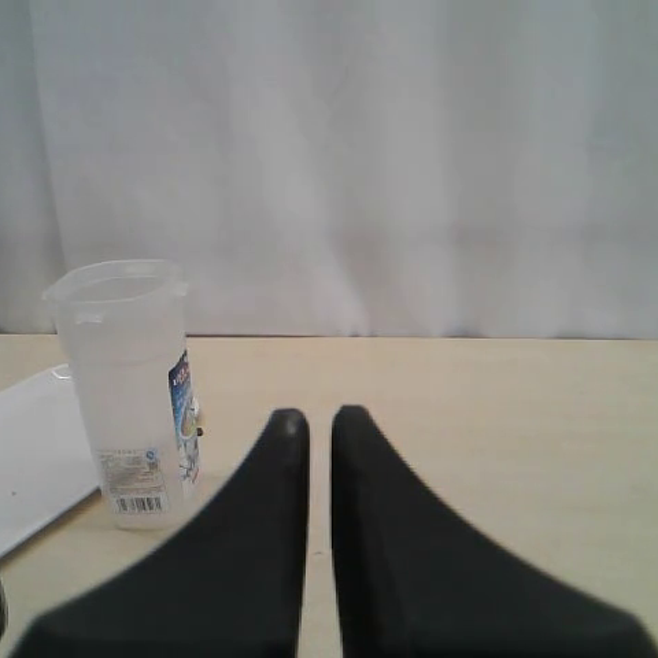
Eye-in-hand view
the container near (x=117, y=309) maximum length:
6.9in
the container near (x=117, y=309) width estimate:
2.7in
